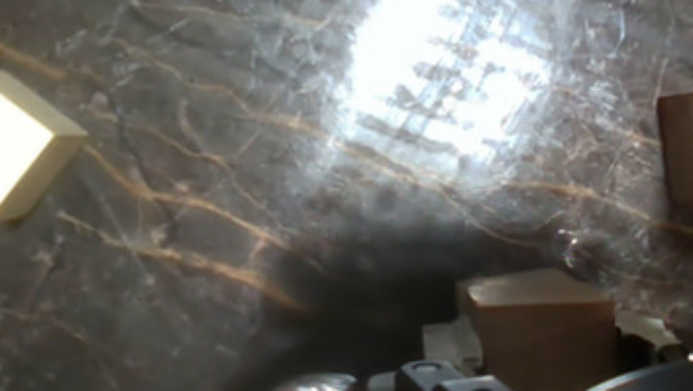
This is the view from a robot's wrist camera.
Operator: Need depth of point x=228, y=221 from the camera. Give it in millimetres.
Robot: 259 mm
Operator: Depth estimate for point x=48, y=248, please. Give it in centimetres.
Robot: 26.2 cm
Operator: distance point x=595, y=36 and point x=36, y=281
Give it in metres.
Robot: 0.176 m
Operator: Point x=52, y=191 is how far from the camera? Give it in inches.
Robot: 10.3 in
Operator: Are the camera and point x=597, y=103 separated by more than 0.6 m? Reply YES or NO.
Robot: NO
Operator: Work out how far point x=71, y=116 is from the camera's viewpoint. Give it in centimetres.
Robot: 26.0 cm
